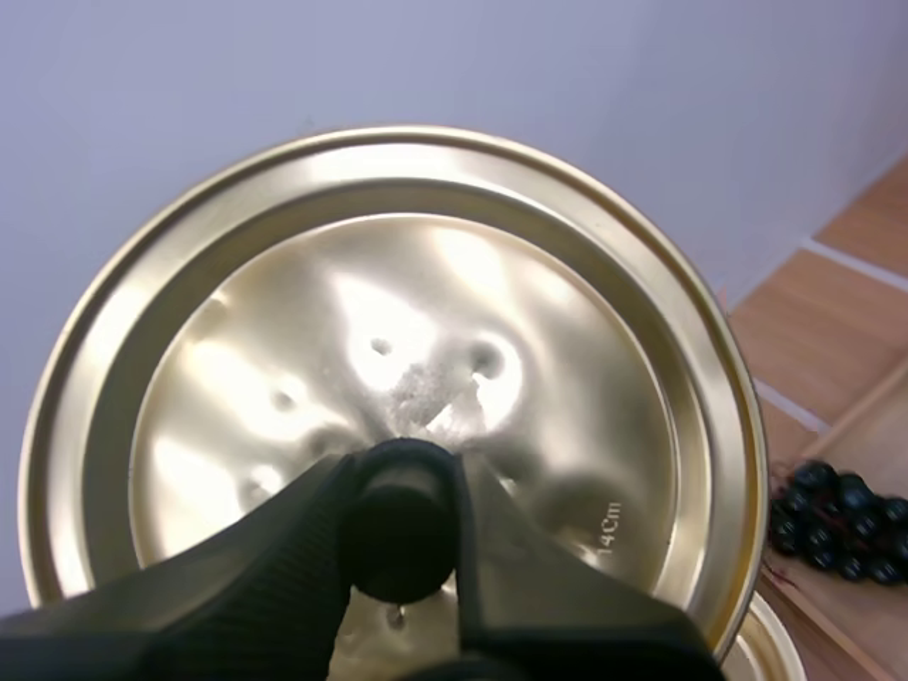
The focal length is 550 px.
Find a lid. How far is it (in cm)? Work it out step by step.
Position in the image: (363, 287)
Endpoints: (54, 351), (754, 404)
Apparent size = √((754 − 54)² + (404 − 351)²) = 702 px
Actual size ≈ 17.9 cm
Depth = focal length × actual size / apparent size = 550 × 17.9 / 702 = 14.0 cm
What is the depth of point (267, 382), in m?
0.148
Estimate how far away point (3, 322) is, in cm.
22.8
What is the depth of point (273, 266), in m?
0.148
